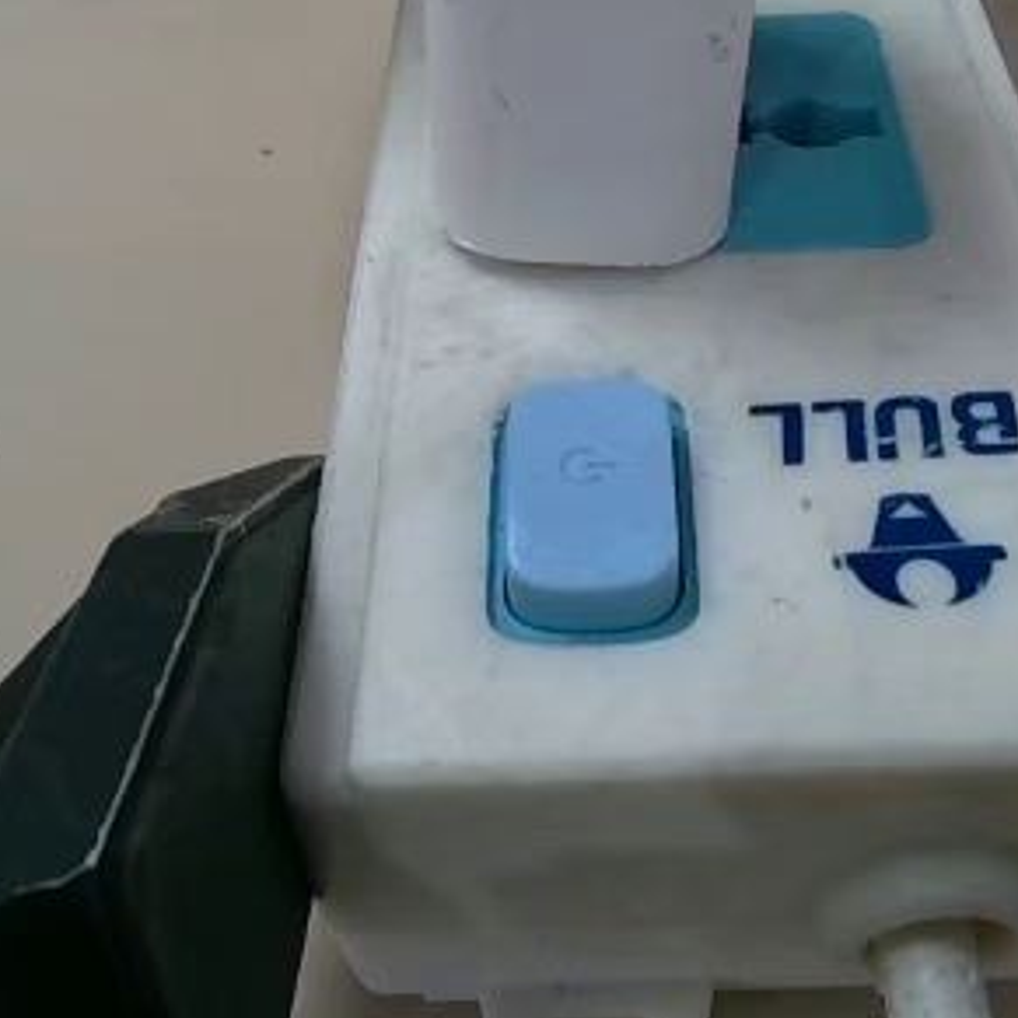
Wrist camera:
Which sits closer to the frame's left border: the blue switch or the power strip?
the blue switch
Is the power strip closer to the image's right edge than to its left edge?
yes
